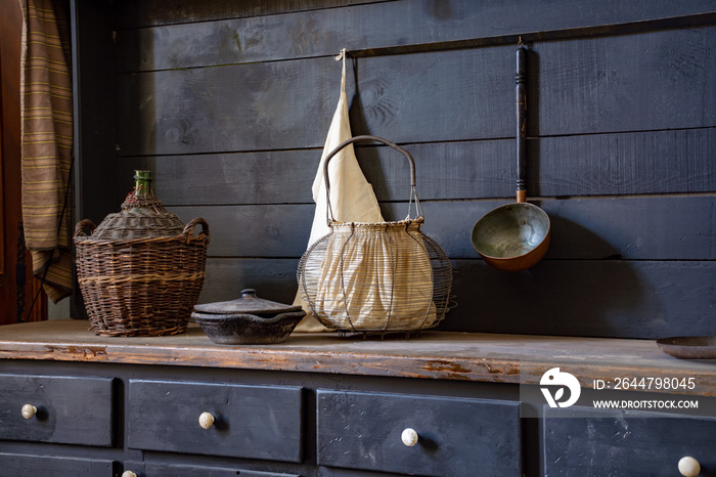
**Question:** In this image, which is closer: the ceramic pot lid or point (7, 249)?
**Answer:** the ceramic pot lid

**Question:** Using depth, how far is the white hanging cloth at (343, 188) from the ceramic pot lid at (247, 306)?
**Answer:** 48 cm

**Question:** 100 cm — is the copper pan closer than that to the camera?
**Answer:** no

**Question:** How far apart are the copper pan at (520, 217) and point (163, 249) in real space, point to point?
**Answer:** 89 cm

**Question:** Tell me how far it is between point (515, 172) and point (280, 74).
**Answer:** 71 cm

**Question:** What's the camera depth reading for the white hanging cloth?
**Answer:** 265 cm

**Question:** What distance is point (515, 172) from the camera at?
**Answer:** 259 cm

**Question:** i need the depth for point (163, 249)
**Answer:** 247 cm

